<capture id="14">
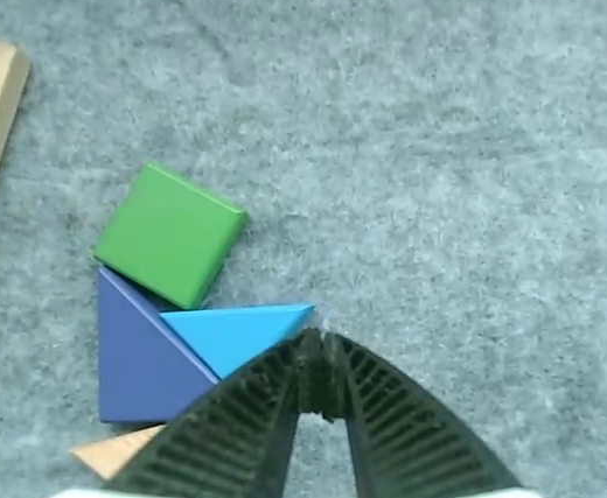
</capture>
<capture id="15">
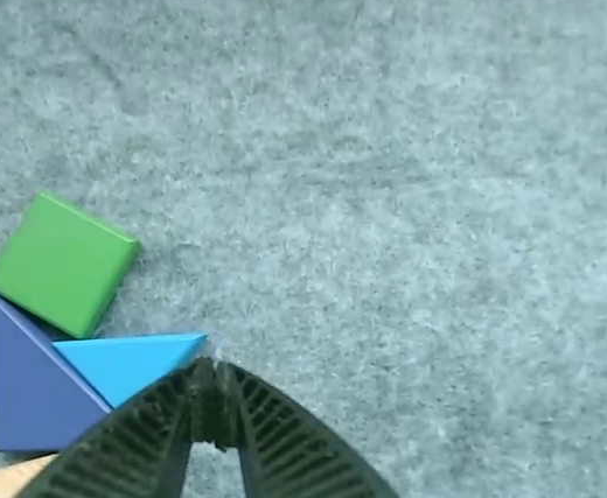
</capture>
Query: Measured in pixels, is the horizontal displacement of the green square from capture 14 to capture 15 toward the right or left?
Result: left
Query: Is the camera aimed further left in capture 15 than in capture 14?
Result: no
